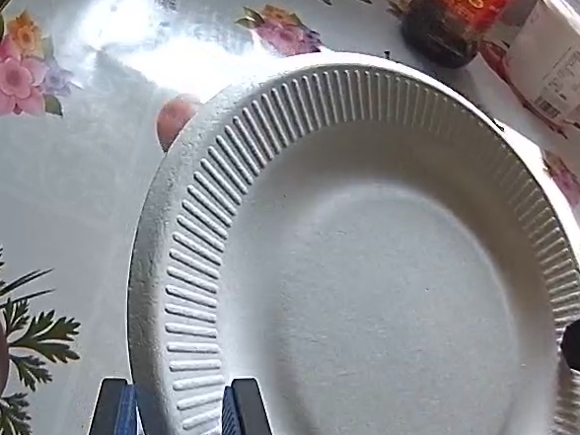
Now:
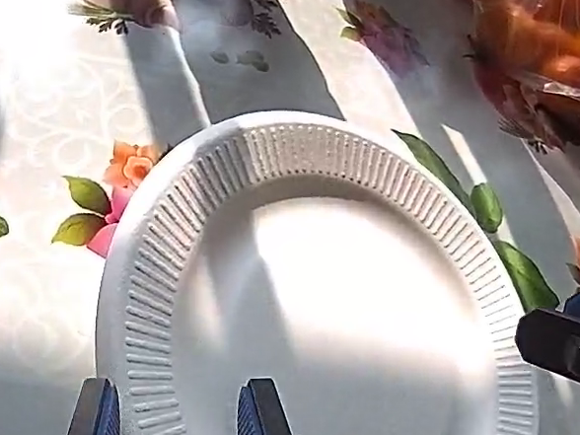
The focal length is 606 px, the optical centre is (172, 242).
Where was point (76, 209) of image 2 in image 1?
hidden
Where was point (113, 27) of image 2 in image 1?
hidden
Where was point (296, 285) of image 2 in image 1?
hidden
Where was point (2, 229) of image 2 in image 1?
hidden
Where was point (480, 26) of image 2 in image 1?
out of view
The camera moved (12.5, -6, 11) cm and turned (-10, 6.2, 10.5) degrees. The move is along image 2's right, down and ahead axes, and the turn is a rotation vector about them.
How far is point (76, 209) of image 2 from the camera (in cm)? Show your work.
Match in image 1: hidden, so can't triangulate
Estimated depth ≈ 19.1 cm
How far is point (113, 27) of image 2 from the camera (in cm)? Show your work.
Match in image 1: hidden, so can't triangulate
Estimated depth ≈ 23.4 cm
